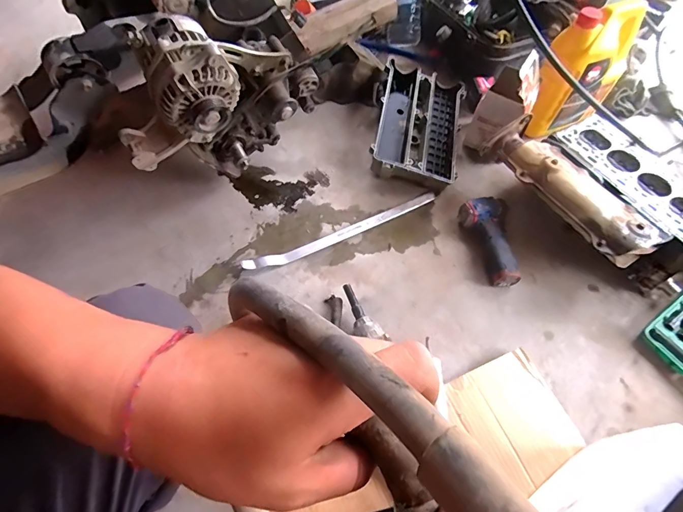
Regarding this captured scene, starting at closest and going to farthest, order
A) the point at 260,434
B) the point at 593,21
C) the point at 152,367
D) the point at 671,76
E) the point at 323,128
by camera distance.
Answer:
1. the point at 260,434
2. the point at 152,367
3. the point at 593,21
4. the point at 323,128
5. the point at 671,76

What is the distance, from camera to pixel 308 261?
0.812 m

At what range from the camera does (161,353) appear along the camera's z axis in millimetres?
180

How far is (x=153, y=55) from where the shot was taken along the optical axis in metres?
0.554

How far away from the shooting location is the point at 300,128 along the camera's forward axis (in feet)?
3.345

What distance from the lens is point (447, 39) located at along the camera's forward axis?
1.118m

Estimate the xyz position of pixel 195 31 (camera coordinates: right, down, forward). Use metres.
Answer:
(-0.217, -0.334, 0.577)

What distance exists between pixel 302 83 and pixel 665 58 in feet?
4.054

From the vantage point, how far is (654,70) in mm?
1174

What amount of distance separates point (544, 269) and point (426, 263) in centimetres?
25.1

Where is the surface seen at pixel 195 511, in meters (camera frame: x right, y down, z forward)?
(-0.220, 0.384, 0.583)

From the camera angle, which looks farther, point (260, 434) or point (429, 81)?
point (429, 81)

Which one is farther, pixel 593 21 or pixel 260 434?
pixel 593 21

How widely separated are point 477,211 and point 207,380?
77.0cm

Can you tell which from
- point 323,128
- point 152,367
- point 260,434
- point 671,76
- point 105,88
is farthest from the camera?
point 671,76

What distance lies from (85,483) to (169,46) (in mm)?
529

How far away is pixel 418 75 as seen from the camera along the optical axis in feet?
3.386

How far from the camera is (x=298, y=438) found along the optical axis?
0.154m

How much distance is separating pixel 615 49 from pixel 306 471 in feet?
3.629

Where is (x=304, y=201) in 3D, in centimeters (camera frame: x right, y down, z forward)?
(-8.7, -12.7, 89.7)

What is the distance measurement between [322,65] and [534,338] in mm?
812

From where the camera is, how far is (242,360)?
17.0cm

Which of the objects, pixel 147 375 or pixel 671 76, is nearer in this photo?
pixel 147 375
